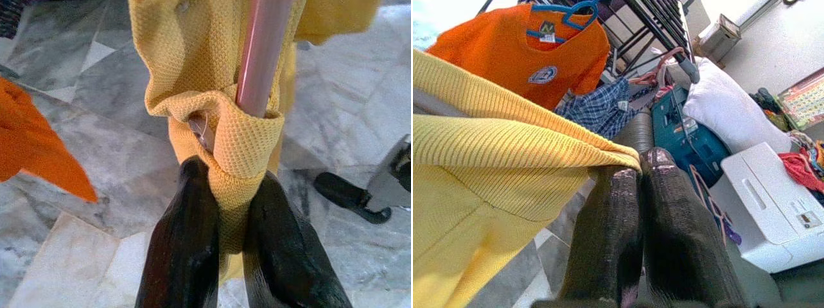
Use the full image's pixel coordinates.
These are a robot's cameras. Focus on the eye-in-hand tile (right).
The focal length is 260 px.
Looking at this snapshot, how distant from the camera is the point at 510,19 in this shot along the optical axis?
0.407 metres

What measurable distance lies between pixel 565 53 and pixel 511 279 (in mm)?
780

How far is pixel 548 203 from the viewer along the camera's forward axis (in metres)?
0.107

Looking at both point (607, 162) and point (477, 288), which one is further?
point (477, 288)

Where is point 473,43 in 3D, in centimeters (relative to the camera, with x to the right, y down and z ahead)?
(-23.0, -17.0, 40.5)

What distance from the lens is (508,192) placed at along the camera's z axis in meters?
0.102

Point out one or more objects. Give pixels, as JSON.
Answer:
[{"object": "blue hanger", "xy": [546, 7]}]

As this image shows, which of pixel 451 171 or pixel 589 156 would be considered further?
pixel 451 171

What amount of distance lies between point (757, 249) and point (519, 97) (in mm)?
984

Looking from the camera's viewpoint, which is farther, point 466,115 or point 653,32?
point 653,32

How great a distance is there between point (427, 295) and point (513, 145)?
0.111 m

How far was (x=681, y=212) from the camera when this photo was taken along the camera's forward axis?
0.206ft

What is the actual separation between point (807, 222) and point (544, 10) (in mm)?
945

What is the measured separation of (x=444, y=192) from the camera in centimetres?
10.4

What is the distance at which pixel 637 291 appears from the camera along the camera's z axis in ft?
0.206

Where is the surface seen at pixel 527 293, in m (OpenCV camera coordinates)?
(-0.318, 0.497, 0.894)

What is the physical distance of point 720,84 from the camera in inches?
45.62

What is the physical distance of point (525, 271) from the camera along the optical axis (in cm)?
93.5
